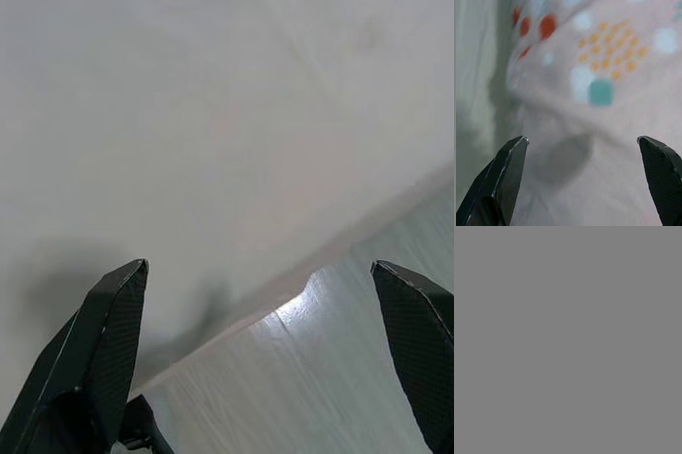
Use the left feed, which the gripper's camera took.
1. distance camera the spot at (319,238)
25.0 centimeters.
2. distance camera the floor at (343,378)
70.7 centimeters.
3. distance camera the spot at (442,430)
7.4 centimeters.
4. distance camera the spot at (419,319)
8.3 centimeters.
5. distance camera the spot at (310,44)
25.8 centimeters.
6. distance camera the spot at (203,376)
67.9 centimeters.
